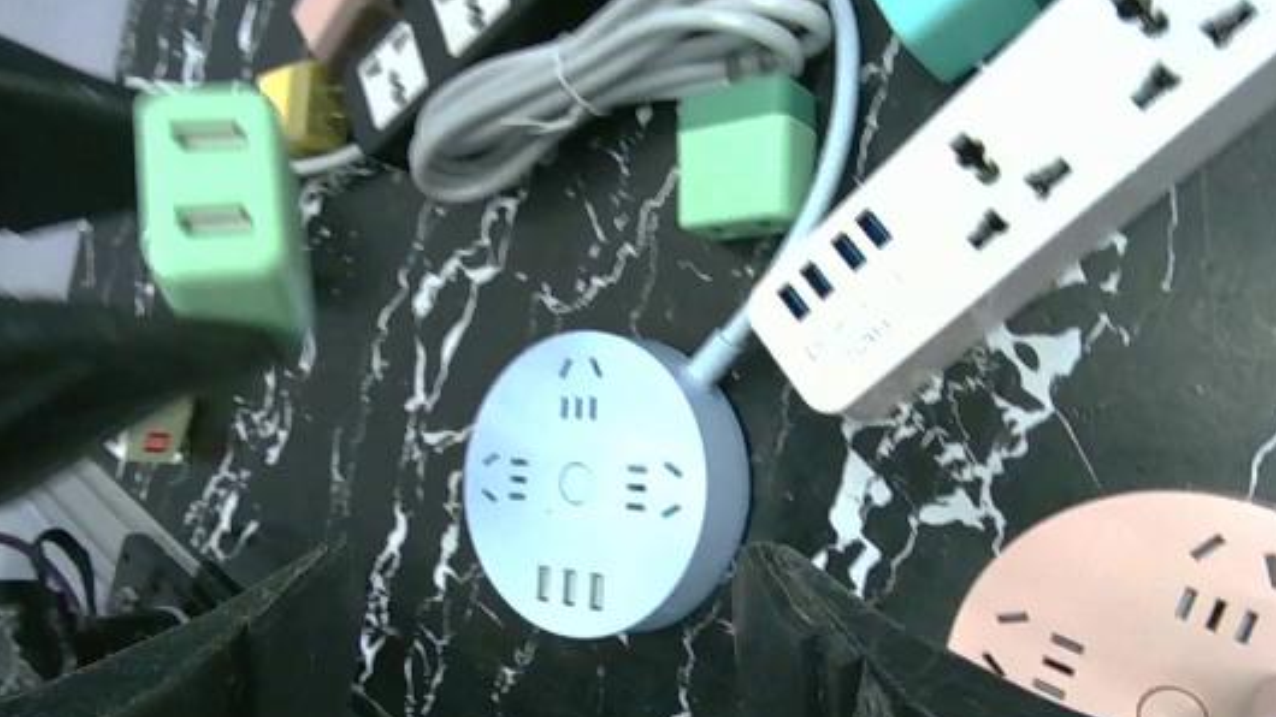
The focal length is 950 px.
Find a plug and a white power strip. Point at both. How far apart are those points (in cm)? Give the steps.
Plug: at (225, 256), depth ≈ 17.4 cm
White power strip: at (1209, 15), depth ≈ 22.1 cm
Offset in the image plane ≈ 22.4 cm
Depth offset = 22.1 − 17.4 = 4.7 cm
Distance = √(offset in the image plane² + depth offset²) = √(22.4² + 4.7²) = 22.9 cm
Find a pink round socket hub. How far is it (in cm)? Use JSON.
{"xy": [1183, 617], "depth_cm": 22.1}
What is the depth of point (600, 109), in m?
0.348
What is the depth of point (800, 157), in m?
0.297
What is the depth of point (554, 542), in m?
0.338
